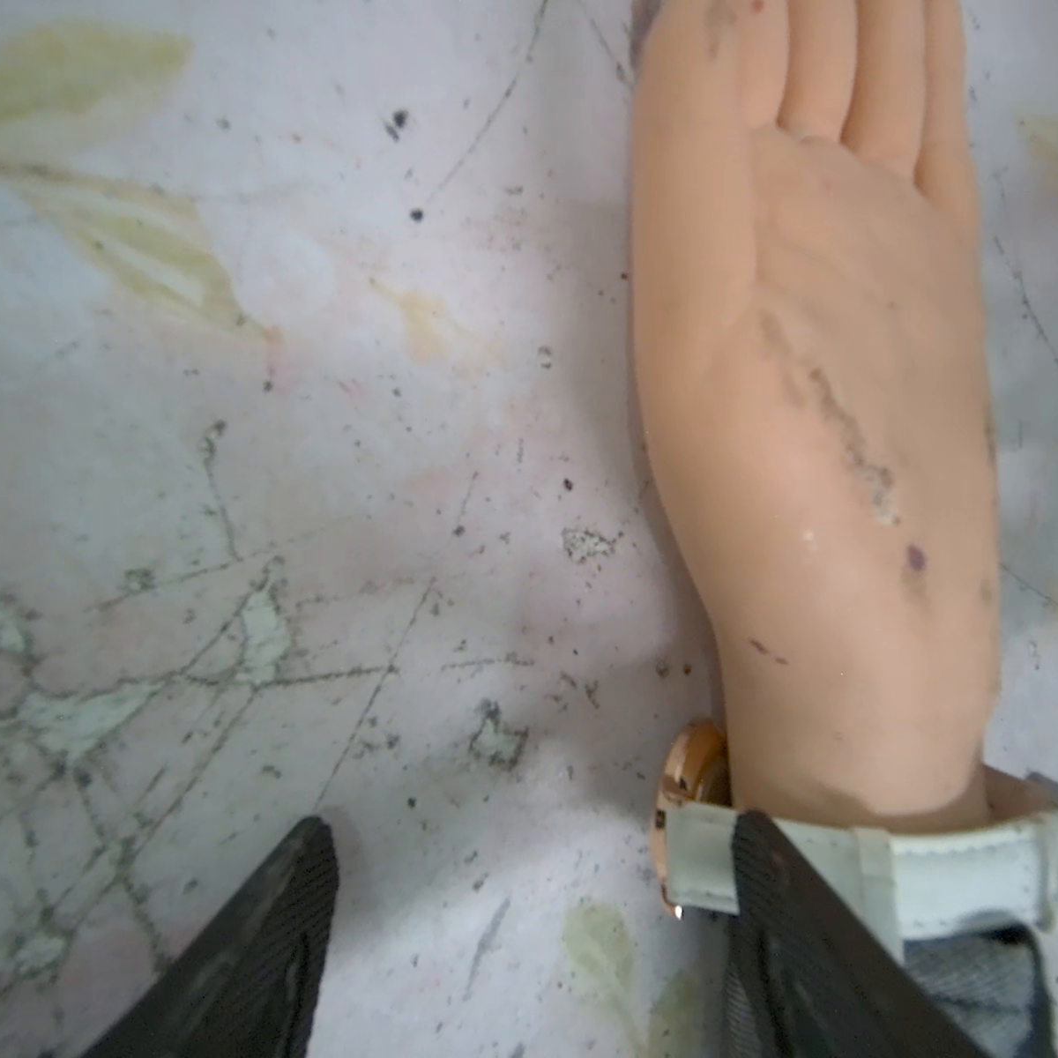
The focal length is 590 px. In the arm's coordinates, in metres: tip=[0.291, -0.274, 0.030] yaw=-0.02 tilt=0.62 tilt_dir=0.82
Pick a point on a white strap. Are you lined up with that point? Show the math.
White strap: pixel (928, 887)
Going straight down, the gripper lands at: (496, 807)
Offset right in the picture ≈ 0.046 m
Offset up in the picture ≈ 0.001 m
Picture right, in the arm's axes = (cos(yaw), sin(yaw)) = (cos(-0.02), sin(-0.02)) = (1.000, -0.020)
Picture up, in the arm's axes = (-sin(yaw), cos(yaw)) = (0.020, 1.000)
Move = offset right × picture right + offset up × picture up = 0.046 × (1.000, -0.020) + 0.001 × (0.020, 1.000) = (0.046, 0.000) m
Target = tip + move = (0.291, -0.274) + (0.046, 0.000) = (0.337, -0.274) m
Distance to move = √(0.046² + 0.000²) = 0.046 m
Lined up (within 0.02 m)? 0.046 ≥ 0.02, so no
